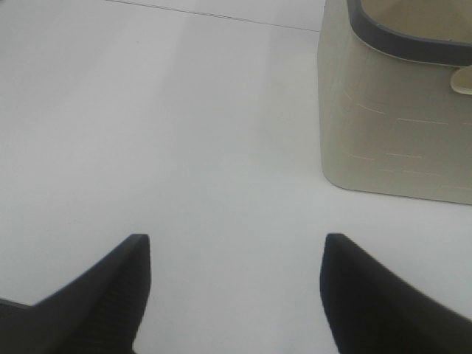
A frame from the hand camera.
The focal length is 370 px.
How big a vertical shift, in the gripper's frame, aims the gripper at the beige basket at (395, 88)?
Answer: Up by 2.1 cm
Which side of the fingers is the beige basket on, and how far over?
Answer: Right by 13.7 cm
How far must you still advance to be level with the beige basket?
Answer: 20.7 cm
